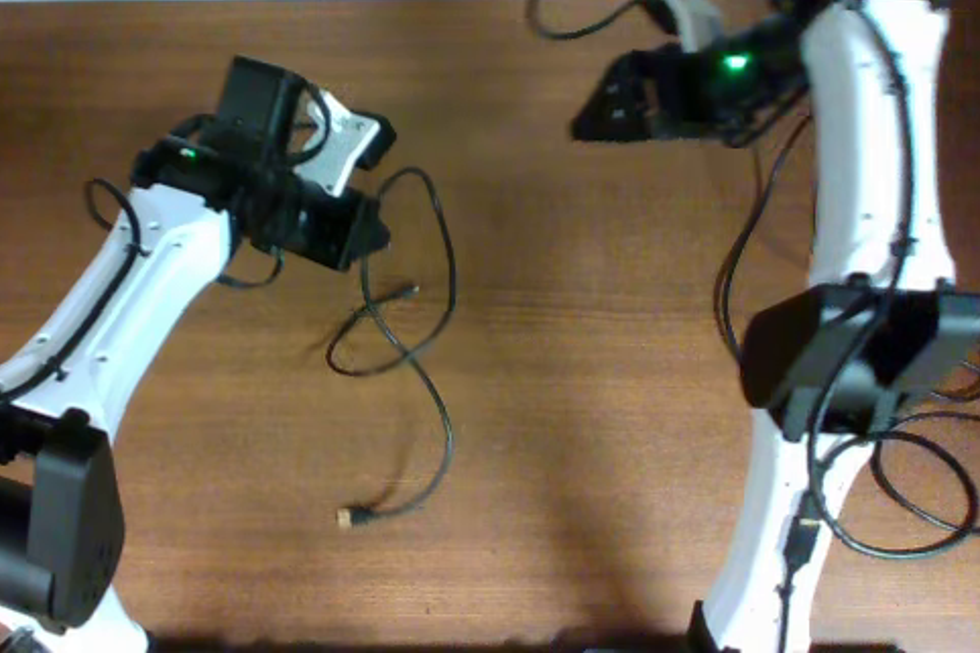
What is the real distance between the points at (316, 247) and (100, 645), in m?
0.327
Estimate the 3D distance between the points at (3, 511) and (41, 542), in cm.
4.0
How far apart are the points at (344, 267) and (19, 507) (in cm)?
32.0
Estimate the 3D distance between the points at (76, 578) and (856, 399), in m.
0.469
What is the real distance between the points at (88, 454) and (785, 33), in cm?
53.7
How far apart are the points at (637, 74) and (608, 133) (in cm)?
5.2
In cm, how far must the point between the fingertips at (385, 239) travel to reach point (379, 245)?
1.5
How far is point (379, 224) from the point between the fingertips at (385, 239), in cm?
2.7
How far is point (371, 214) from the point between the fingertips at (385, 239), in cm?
10.2
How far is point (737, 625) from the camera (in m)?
0.660
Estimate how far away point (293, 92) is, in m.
0.671
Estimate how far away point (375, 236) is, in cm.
81.8
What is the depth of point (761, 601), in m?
0.648
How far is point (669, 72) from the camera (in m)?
0.692
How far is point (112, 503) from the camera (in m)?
0.482
